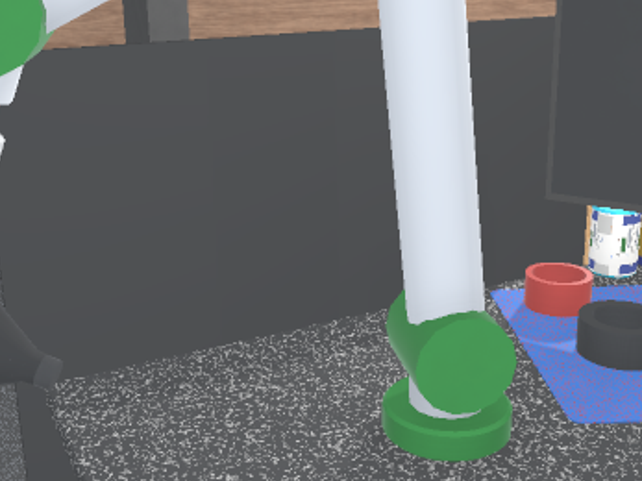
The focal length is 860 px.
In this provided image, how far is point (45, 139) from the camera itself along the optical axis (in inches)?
49.50

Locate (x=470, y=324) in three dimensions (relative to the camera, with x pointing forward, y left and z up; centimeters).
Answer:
(84.4, -14.6, -8.2)

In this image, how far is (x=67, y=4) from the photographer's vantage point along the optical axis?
70.4 centimetres

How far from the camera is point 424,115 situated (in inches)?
31.16

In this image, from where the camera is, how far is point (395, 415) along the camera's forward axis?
2.965ft

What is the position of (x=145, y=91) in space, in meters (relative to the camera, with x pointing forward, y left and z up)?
(1.306, 0.271, 0.230)

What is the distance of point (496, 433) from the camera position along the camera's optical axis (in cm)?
88.5

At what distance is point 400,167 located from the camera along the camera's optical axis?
2.714 ft

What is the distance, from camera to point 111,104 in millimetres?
1288

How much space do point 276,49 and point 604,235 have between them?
598 millimetres

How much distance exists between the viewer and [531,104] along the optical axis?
5.434 ft

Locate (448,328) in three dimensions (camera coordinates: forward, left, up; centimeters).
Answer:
(84.1, -12.4, -8.5)

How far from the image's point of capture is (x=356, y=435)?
3.057ft
